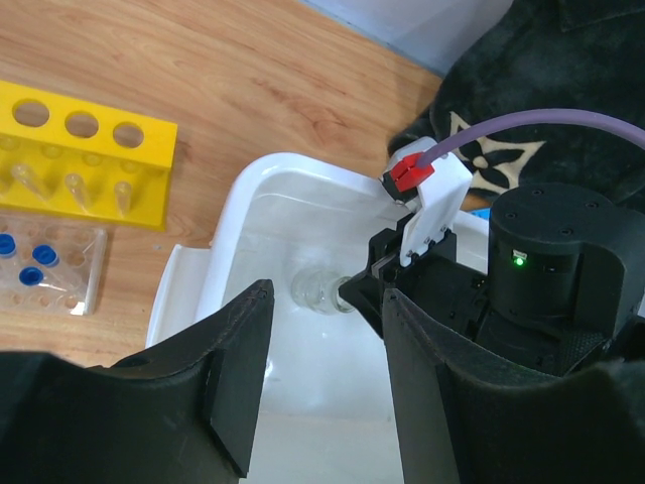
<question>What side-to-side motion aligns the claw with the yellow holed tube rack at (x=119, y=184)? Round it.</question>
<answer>16 cm to the left</answer>
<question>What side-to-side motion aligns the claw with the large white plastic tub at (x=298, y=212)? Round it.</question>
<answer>3 cm to the left</answer>
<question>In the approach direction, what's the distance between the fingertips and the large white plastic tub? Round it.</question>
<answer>Around 17 cm</answer>
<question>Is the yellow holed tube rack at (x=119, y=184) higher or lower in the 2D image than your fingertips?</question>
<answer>Higher</answer>
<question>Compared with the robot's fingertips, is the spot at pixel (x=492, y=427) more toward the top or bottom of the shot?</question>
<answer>Bottom</answer>
